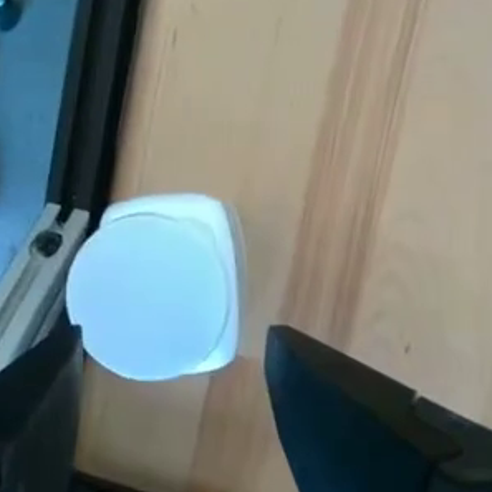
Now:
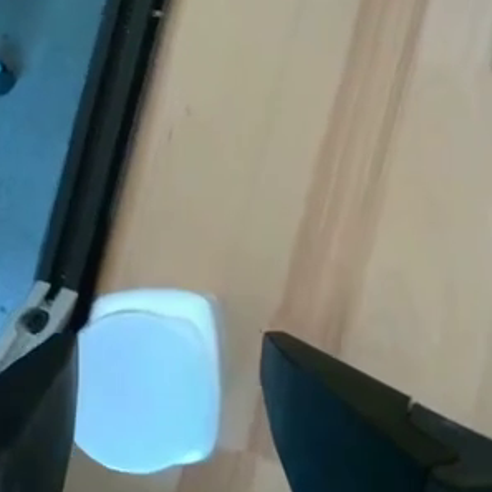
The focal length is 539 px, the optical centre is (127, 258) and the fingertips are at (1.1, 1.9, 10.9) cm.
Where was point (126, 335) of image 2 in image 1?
[135, 239]
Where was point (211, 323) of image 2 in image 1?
[225, 226]
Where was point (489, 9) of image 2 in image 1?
out of view
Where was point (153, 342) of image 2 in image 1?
[162, 246]
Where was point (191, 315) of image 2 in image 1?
[203, 217]
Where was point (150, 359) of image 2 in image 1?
[159, 262]
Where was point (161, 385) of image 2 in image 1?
[172, 287]
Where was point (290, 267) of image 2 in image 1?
[310, 167]
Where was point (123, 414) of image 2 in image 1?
[134, 320]
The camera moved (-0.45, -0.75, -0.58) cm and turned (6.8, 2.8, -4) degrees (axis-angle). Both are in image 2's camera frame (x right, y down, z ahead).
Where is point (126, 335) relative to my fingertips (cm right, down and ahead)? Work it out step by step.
Match in image 1: (135, 239)
Lens distortion: small
With the camera's turn undone = (135, 239) rotated by (-6.8, -2.8, 4) degrees = (108, 303)
Disparity in y = 303 - 335 = -32 px
Pixels from centre = 303 - 258 = 45 px
Depth = (focal length × move down - pixels from centre × move ahead) / disparity = (539 × (-0.75) - 45 × (-0.58)) / (-32) = (-404.25 - (-26.1)) / (-32) = -378.15 / (-32) = 11.8 cm
Right of the camera = (x - centre x) × depth / focal length = (126 - 127) × 11.8 / 539 = 0.0 cm
Down from the camera = (y - centre y) × depth / focal length = (335 - 258) × 11.8 / 539 = 1.7 cm
Offset = (right, down, depth) - fingertips = (0.0, 1.7, 11.8) - (1.1, 1.9, 10.9) = (-1.1, -0.2, 0.9) cm
Between the fingers? maybe
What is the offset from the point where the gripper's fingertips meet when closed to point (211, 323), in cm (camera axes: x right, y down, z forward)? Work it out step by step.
Match in image 1: (225, 226)
Lens distortion: small
With the camera's turn undone = (225, 226) rotated by (-6.8, -2.8, 4) degrees = (198, 296)
Disparity in y = 296 - 323 = -27 px
Pixels from centre = 296 - 258 = 38 px
Depth = (focal length × move down - pixels from centre × move ahead) / disparity = (539 × (-0.75) - 38 × (-0.58)) / (-27) = (-404.25 - (-22.04)) / (-27) = -382.21 / (-27) = 14.2 cm
Right of the camera = (x - centre x) × depth / focal length = (211 - 127) × 14.2 / 539 = 2.2 cm
Down from the camera = (y - centre y) × depth / focal length = (323 - 258) × 14.2 / 539 = 1.7 cm
Offset = (right, down, depth) - fingertips = (2.2, 1.7, 14.2) - (1.1, 1.9, 10.9) = (1.1, -0.2, 3.3) cm
Between the fingers? no
